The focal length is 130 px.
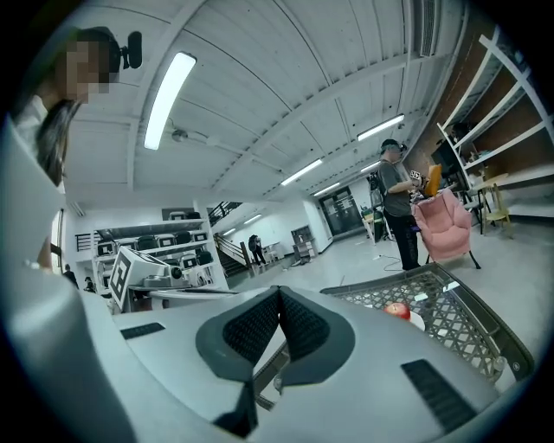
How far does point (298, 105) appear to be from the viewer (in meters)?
1.716

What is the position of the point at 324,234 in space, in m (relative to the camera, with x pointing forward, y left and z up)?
(5.175, -1.839, -0.544)

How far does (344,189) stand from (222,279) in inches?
210.14

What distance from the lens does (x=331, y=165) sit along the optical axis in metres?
4.212

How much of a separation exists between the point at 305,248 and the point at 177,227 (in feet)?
13.322

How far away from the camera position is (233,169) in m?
2.692

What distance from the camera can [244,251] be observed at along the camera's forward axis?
4.889 m

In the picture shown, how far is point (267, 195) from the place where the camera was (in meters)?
4.768

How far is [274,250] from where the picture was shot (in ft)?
16.156

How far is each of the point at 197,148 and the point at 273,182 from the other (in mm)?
2684

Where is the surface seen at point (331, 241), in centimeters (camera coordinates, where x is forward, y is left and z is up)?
(519.1, -219.4, -84.2)

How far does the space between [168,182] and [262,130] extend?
235.9 centimetres

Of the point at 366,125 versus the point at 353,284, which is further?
the point at 366,125

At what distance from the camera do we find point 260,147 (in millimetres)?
2239

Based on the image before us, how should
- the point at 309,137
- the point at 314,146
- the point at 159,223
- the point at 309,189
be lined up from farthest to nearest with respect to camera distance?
the point at 309,189 → the point at 314,146 → the point at 309,137 → the point at 159,223

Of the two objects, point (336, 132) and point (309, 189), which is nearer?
point (336, 132)

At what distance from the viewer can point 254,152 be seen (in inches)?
91.88

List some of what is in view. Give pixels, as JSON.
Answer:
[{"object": "apple", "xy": [397, 309]}]
